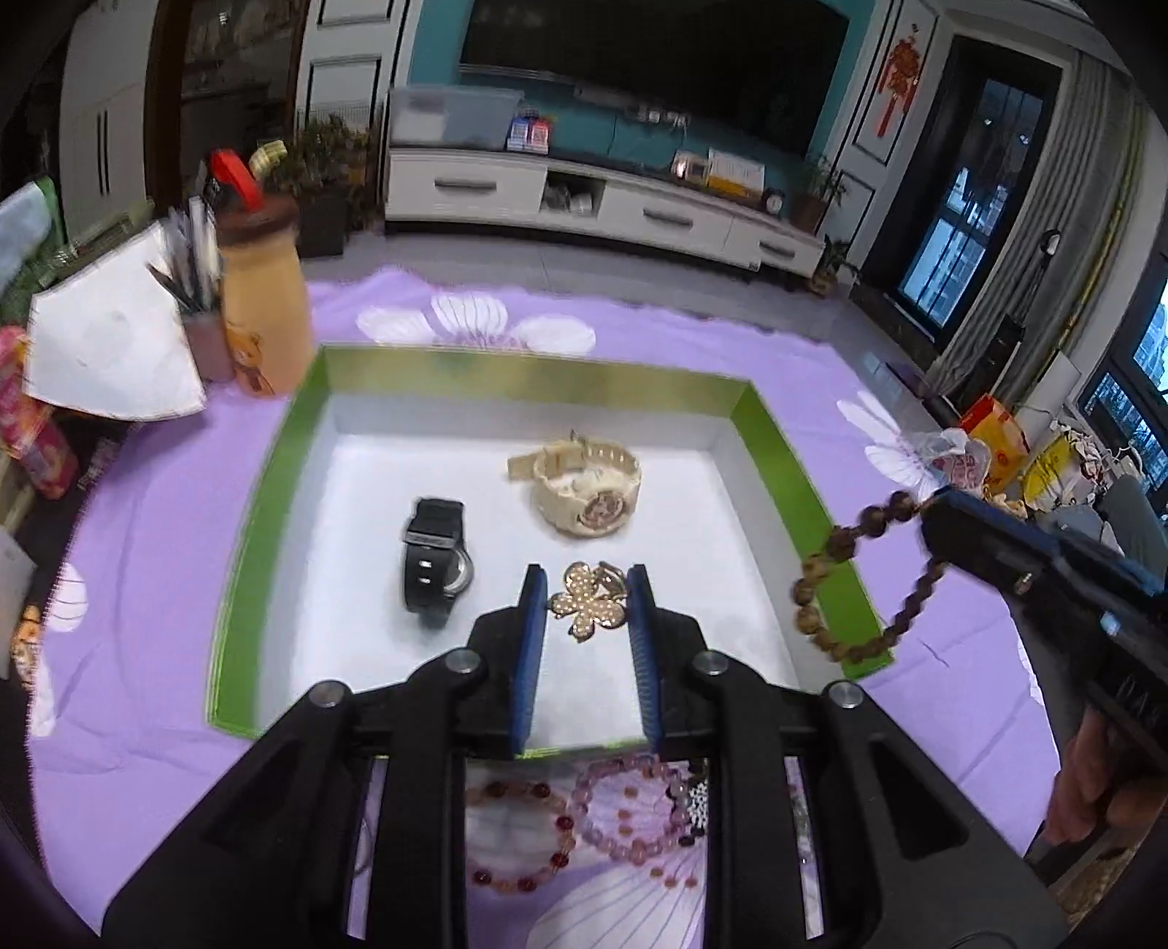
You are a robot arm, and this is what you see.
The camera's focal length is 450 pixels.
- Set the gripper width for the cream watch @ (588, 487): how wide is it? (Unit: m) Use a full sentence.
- The width of the cream watch @ (588, 487) is 0.068 meters.
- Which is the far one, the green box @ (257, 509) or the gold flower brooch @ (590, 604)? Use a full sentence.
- Comparing the gold flower brooch @ (590, 604) and the green box @ (257, 509), the more distant object is the green box.
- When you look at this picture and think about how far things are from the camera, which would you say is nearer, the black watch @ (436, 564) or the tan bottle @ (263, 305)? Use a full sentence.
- Comparing the black watch @ (436, 564) and the tan bottle @ (263, 305), the smaller distance from the camera belongs to the black watch.
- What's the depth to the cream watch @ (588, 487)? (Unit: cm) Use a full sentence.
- The estimated depth of the cream watch @ (588, 487) from the camera is 23.9 centimeters.
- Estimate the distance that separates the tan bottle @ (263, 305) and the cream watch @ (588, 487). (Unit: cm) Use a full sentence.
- The straight-line distance between the tan bottle @ (263, 305) and the cream watch @ (588, 487) is 24.8 centimeters.
